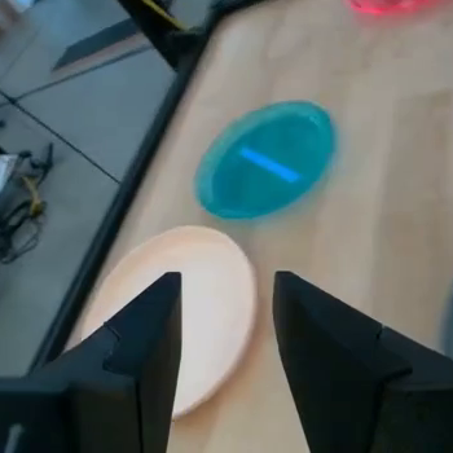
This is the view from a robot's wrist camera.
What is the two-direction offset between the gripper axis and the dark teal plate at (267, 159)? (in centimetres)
right: 7.2 / down: 3.2
